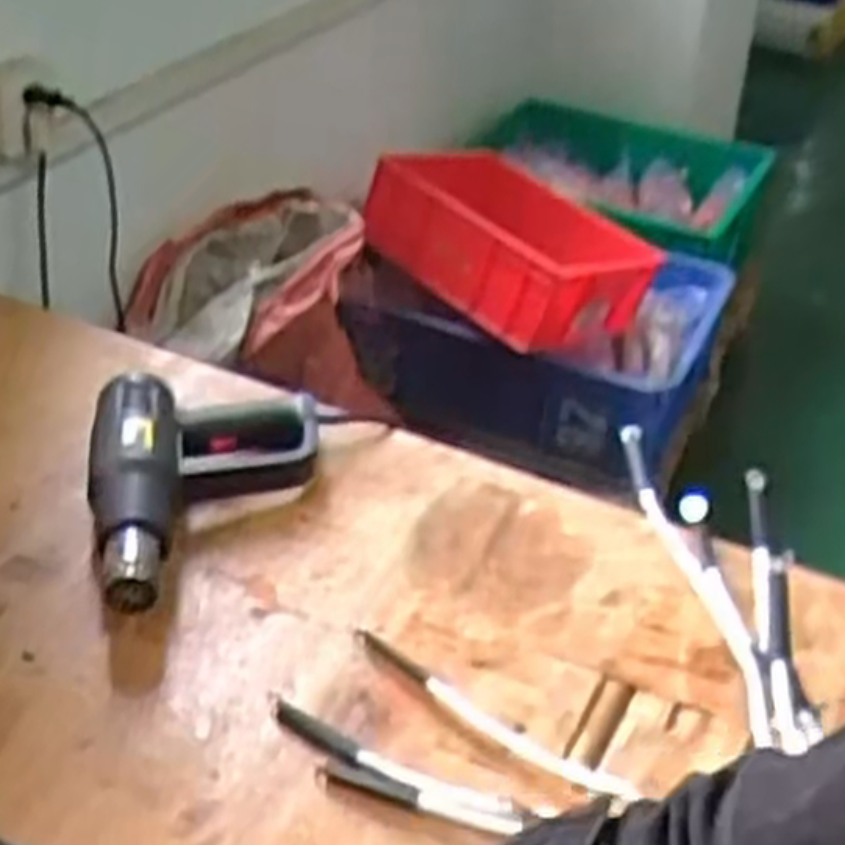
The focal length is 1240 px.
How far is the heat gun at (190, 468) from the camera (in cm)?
92.8
